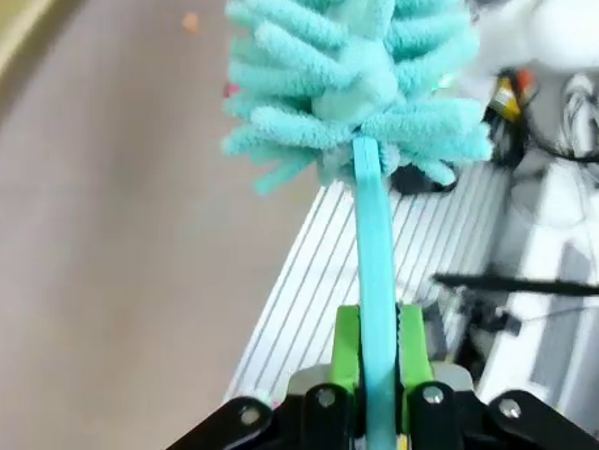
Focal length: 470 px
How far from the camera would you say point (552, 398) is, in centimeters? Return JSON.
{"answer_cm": 94.6}
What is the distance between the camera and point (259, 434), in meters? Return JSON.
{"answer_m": 0.097}
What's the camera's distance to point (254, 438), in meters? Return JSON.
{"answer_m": 0.097}
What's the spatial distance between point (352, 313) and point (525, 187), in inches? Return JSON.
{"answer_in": 39.4}
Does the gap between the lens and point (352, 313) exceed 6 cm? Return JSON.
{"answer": true}
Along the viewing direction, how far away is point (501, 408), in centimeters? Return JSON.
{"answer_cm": 9.7}
